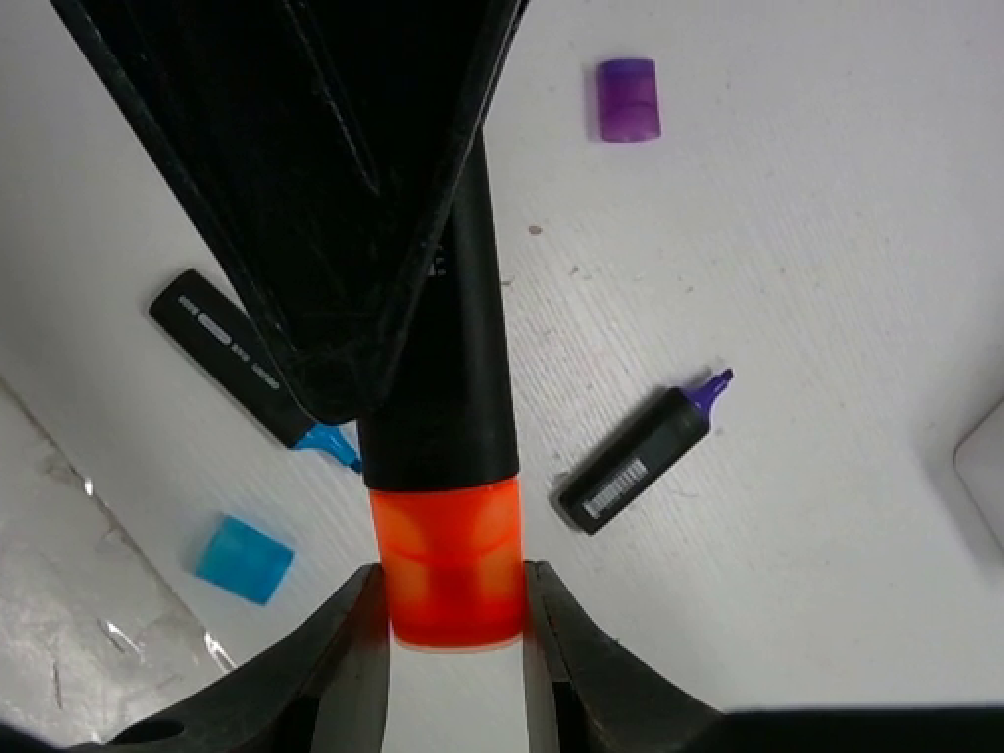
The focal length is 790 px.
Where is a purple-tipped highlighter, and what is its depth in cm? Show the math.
Position in the image: (672, 423)
Edges: (569, 515), (730, 371)
Span in pixels = sqrt((730 - 569)^2 + (515 - 371)^2) = 216 px
True span: about 10.0 cm
Depth = focal length * true span / span in pixels = 790 * 10.0 / 216 = 36.6 cm
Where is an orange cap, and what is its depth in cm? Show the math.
Position in the image: (452, 559)
Edges: (387, 572), (521, 561)
Span in pixels = sqrt((521 - 387)^2 + (572 - 561)^2) = 134 px
True span: about 2.4 cm
Depth = focal length * true span / span in pixels = 790 * 2.4 / 134 = 14.1 cm
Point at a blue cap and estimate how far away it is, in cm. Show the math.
Position in the image: (246, 561)
Edges: (209, 544), (281, 580)
Span in pixels = sqrt((281 - 209)^2 + (580 - 544)^2) = 80 px
True span: about 3.1 cm
Depth = focal length * true span / span in pixels = 790 * 3.1 / 80 = 30.6 cm
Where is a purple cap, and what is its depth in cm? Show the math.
Position in the image: (624, 80)
Edges: (625, 59), (631, 142)
Span in pixels = sqrt((631 - 625)^2 + (142 - 59)^2) = 83 px
True span: about 3.3 cm
Depth = focal length * true span / span in pixels = 790 * 3.3 / 83 = 31.4 cm
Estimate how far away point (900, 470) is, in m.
0.41
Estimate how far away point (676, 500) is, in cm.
37.0
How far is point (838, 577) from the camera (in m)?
0.40
